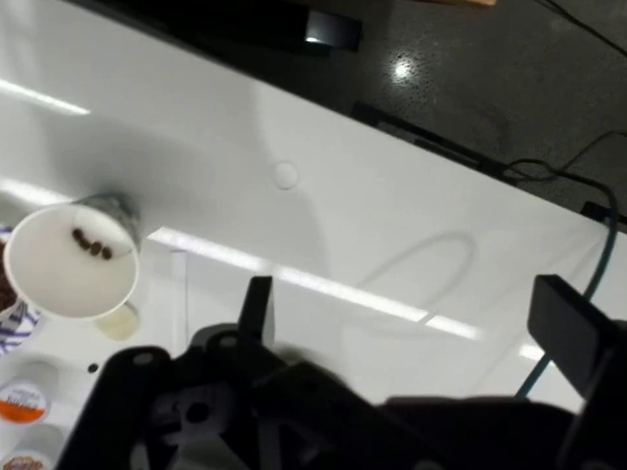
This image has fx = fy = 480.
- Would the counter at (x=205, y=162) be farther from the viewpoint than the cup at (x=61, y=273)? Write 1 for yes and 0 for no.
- 1
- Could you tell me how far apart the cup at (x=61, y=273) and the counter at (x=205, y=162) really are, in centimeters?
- 15.5cm
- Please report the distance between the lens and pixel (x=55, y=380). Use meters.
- 0.464m
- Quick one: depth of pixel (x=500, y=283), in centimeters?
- 53.4cm
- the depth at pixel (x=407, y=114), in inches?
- 52.8in
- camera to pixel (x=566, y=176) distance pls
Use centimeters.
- 144.6cm
